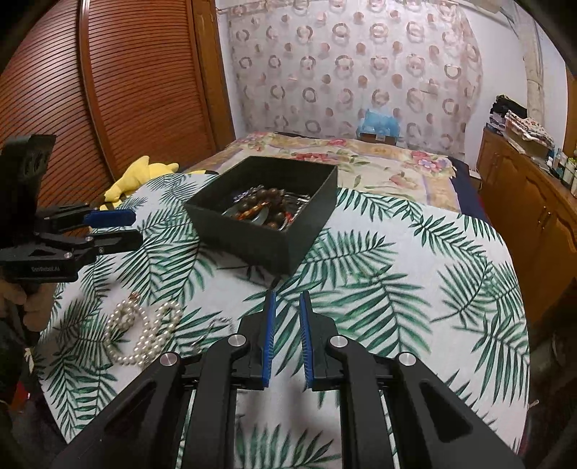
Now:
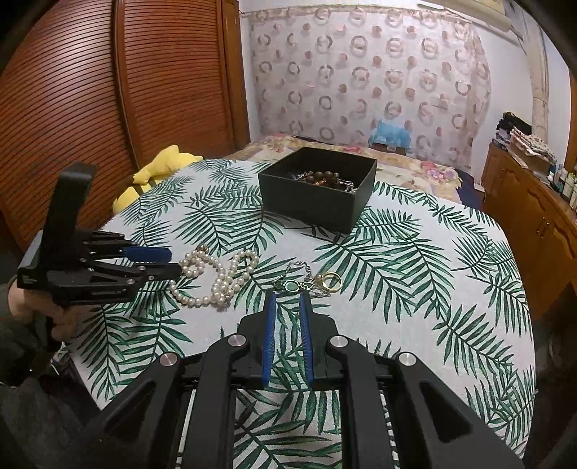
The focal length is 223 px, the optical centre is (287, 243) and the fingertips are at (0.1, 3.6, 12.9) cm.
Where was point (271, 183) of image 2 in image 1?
[197, 216]
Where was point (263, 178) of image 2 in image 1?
[188, 210]
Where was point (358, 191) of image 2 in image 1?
[299, 220]
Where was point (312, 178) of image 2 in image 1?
[254, 199]
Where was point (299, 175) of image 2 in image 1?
[241, 195]
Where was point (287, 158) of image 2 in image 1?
[230, 173]
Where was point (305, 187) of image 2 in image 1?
[229, 223]
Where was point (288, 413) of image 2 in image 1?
out of view
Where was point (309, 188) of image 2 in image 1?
[234, 224]
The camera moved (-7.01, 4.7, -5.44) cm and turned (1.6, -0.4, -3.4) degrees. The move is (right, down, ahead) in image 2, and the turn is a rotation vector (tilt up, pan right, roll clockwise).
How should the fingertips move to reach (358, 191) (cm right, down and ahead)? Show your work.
Match in image 1: (299, 220)
Lens distortion: too large to triangulate
Estimated depth ≈ 23.1 cm
Right of the camera ≈ 7.8 cm
Down from the camera ≈ -5.7 cm
From the fingertips = (right, down, depth) − fingertips = (7.8, -5.7, 23.1) − (0.1, 3.6, 12.9) = (7.7, -9.3, 10.2) cm
Between the fingers? no
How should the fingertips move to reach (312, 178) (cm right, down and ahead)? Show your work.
Match in image 1: (254, 199)
Lens distortion: small
Corrected for the turn = (254, 199) rotated by (-1.6, 0.4, 3.4) degrees = (258, 204)
Disparity in x = 258 − 312 = -54 px
Pixels from centre = 258 − 287 = -29 px
Depth = (focal length × move right − pixels from centre × move ahead) / disparity = (223 × (-7.01) − (-29) × (-5.44)) / (-54) = (-1563.23 − 157.76) / (-54) = -1720.99 / (-54) = 31.9 cm
Right of the camera ≈ 3.8 cm
Down from the camera ≈ -9.6 cm
From the fingertips = (right, down, depth) − fingertips = (3.8, -9.6, 31.9) − (0.1, 3.6, 12.9) = (3.7, -13.2, 19.0) cm
Between the fingers? no
